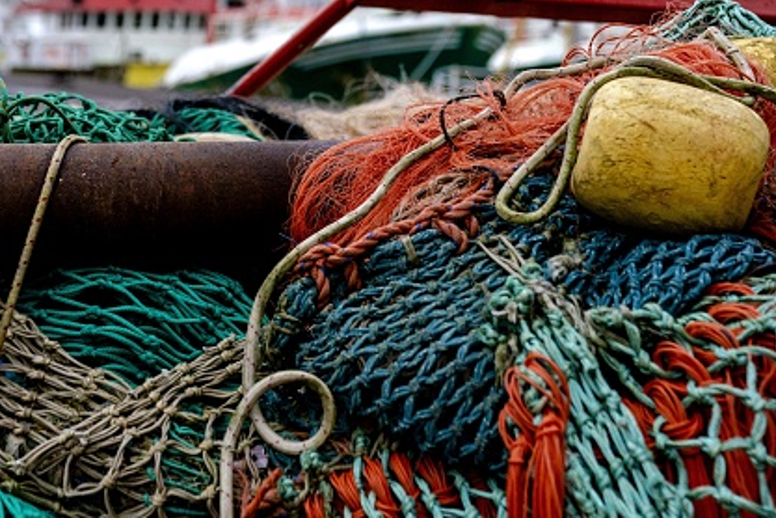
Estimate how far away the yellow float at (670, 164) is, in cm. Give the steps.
Edge pixels: (576, 154), (768, 154)
Actual size ≈ 28.3 cm
Size in pixels = 768 - 576 = 192 px
Focal length ≈ 1080 px
Distance = focal length * actual size / size in pixels = 1080 * 28.3 / 192 = 159.2 cm
